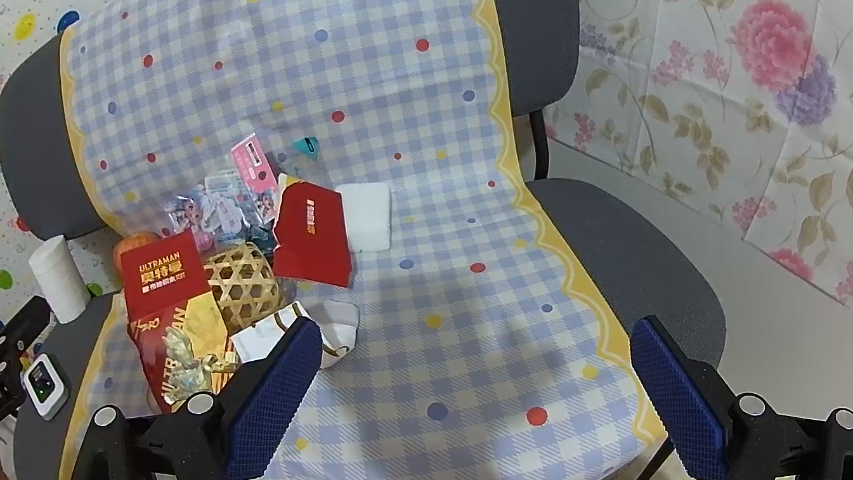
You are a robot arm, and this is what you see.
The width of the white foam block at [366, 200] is 0.051 metres.
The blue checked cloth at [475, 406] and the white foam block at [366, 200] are 0.265 metres apart.
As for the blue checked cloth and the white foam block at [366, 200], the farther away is the white foam block.
